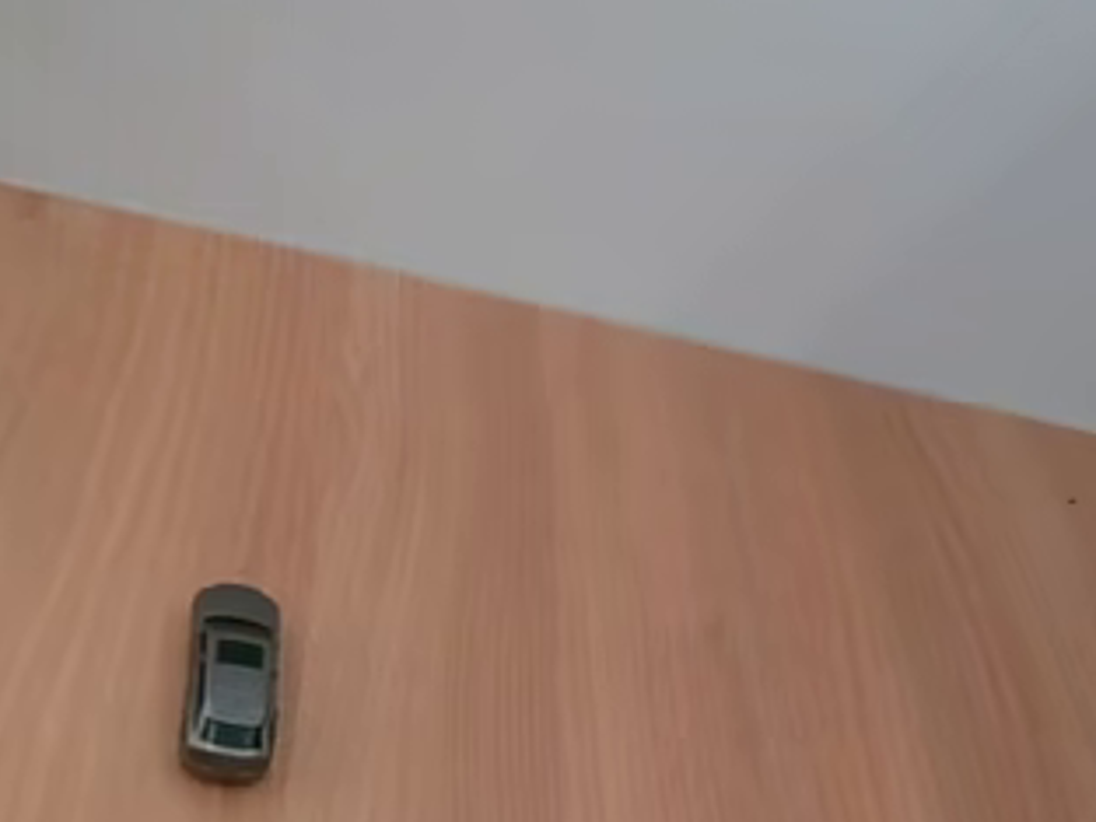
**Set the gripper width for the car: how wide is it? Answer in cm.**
2.4 centimeters, roughly.

